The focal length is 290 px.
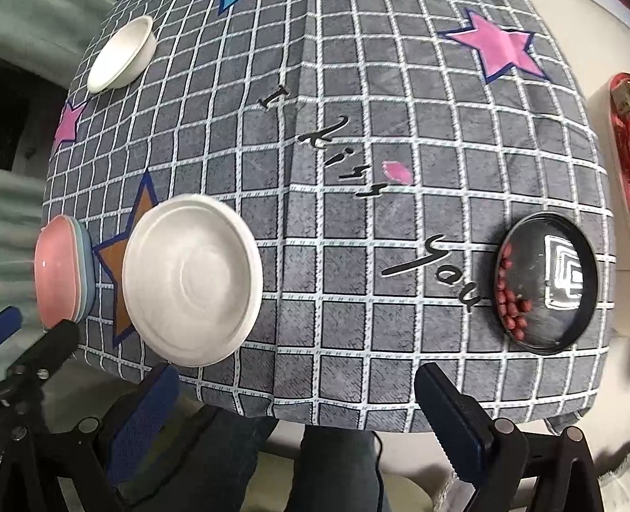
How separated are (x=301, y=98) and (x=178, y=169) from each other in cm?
13.8

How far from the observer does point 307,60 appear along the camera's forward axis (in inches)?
9.21

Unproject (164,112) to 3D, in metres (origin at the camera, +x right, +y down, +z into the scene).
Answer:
(-0.170, -0.172, 0.269)

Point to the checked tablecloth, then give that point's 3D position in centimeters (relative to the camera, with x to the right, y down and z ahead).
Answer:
(340, 103), at (2.4, -13.5, 22.7)

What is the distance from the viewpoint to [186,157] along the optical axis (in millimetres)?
254

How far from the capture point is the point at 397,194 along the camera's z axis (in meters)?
0.214

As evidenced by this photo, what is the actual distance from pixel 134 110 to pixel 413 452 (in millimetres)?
982

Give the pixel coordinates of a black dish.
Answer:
(548, 282)

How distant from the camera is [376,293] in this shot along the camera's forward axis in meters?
0.212

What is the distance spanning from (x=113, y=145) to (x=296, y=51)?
25.2 centimetres

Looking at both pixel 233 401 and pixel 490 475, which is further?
pixel 233 401

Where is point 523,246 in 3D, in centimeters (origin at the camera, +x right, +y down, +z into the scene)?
(16.8, -1.1, 18.5)

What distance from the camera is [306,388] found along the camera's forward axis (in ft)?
0.691

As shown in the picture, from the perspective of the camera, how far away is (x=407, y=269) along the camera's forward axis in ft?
0.685

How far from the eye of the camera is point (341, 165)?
223 mm

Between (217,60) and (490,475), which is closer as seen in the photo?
(490,475)

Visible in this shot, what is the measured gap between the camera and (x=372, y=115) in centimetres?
22.2

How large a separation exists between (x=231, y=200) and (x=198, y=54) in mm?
220
